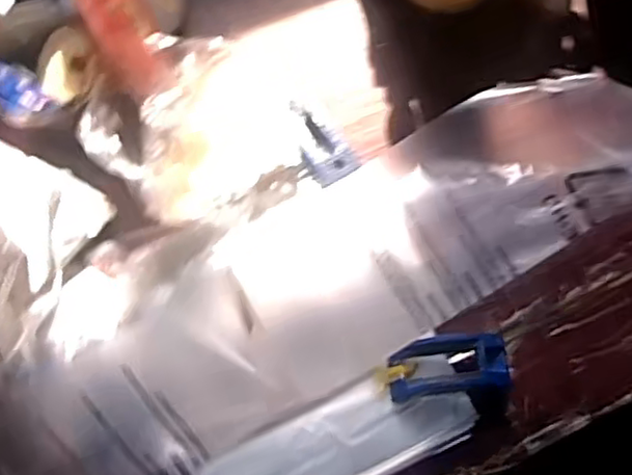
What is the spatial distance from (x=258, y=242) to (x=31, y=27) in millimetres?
343

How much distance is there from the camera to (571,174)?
55.4 cm

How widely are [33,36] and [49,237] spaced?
22.5 centimetres

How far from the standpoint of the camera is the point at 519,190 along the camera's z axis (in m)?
0.557

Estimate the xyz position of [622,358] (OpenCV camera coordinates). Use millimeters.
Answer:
(339, 133, 732)

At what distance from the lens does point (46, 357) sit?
2.458 ft

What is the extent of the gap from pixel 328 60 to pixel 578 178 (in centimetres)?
41.5

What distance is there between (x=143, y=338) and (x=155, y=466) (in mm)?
233

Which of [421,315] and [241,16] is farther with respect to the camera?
[241,16]

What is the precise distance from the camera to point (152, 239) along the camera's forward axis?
2.592 ft

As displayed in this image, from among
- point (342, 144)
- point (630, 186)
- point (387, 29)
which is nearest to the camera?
point (630, 186)

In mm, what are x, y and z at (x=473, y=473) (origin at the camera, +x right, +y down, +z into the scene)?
(167, 249, 698)

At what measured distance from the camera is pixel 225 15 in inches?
35.14

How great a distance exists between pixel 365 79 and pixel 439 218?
0.353m

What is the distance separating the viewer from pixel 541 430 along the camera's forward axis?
71.6 cm

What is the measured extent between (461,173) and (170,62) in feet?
1.248

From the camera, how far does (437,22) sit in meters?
0.874

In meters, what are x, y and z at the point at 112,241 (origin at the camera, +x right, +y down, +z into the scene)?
(-0.228, 0.006, 0.783)

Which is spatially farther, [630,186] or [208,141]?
[208,141]

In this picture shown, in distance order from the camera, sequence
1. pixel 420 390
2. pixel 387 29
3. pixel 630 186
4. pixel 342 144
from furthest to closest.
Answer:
pixel 387 29 → pixel 342 144 → pixel 420 390 → pixel 630 186

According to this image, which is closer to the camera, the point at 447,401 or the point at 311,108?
the point at 447,401

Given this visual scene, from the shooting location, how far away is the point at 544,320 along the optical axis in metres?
0.752

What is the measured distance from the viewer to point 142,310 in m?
0.756
